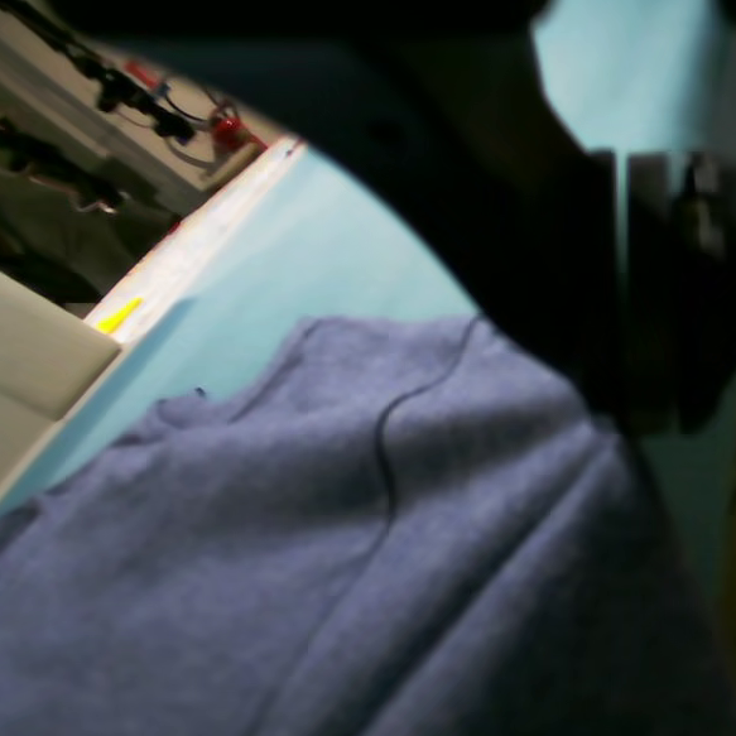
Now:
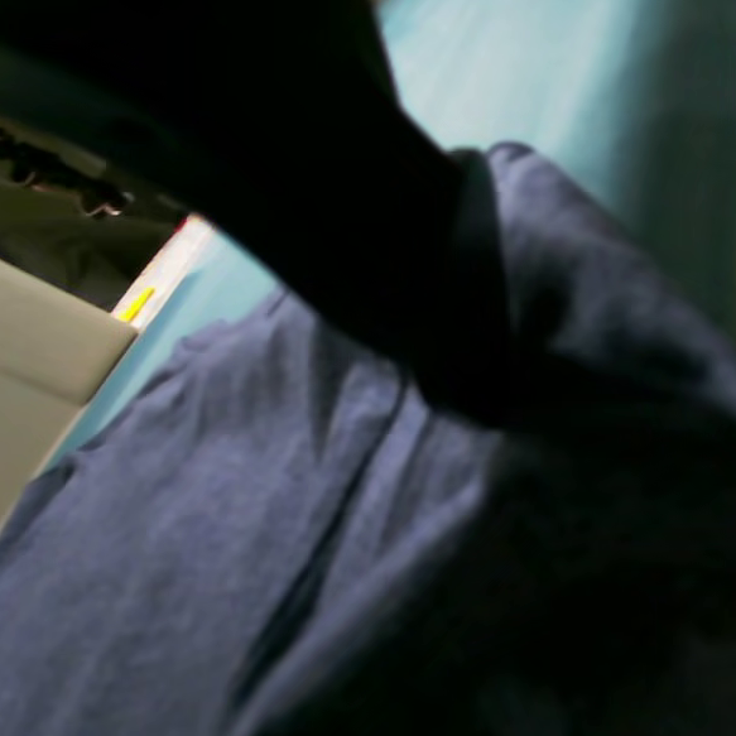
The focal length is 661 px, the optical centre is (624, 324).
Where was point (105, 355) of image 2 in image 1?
[84, 370]
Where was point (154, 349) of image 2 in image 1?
[137, 380]
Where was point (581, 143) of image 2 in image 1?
hidden
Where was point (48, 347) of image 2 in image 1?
[29, 358]
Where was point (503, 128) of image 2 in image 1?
hidden
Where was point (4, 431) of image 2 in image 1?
out of view
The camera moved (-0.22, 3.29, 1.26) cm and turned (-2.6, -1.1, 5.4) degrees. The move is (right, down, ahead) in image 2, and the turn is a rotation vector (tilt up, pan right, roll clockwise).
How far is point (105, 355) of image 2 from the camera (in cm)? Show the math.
In image 1: (84, 370)
Lens distortion: too large to triangulate
Estimated depth ≈ 68.5 cm
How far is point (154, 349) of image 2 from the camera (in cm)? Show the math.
In image 1: (137, 380)
Lens distortion: too large to triangulate
Estimated depth ≈ 52.0 cm
